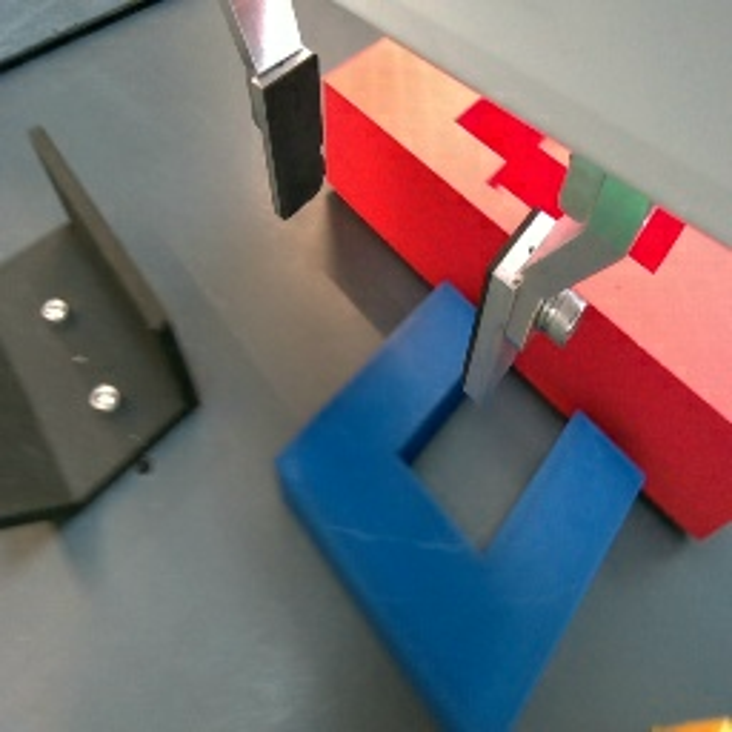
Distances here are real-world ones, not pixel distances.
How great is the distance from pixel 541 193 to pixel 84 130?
286 mm

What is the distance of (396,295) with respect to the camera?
239mm

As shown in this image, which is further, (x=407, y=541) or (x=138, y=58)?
(x=138, y=58)

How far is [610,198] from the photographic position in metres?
0.087

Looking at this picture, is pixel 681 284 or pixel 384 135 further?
pixel 384 135

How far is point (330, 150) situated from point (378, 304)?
0.243 feet

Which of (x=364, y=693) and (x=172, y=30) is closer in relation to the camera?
(x=364, y=693)

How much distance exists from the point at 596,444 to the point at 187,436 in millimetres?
171

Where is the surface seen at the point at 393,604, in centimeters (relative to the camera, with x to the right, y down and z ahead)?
(1.1, 5.8, 14.4)

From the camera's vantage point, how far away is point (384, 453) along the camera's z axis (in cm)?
16.7

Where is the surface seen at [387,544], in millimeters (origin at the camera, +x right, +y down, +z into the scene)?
(10, 46, 153)

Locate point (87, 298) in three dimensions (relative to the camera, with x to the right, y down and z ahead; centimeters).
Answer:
(-13.6, -2.5, 22.3)

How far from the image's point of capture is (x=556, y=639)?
14.2 cm

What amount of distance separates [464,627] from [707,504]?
4.21 inches

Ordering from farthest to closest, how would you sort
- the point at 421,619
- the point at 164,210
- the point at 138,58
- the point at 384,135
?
the point at 138,58 → the point at 164,210 → the point at 384,135 → the point at 421,619

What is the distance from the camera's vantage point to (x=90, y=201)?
0.627 feet

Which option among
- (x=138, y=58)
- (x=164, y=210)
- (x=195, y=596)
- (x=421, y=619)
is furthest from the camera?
(x=138, y=58)

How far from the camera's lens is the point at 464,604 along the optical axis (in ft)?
0.476

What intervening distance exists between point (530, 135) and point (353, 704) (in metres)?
0.213

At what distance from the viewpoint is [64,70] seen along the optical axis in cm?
31.6

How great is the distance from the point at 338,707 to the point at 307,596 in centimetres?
3.1

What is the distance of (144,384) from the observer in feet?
0.669

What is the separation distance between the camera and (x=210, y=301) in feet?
0.763
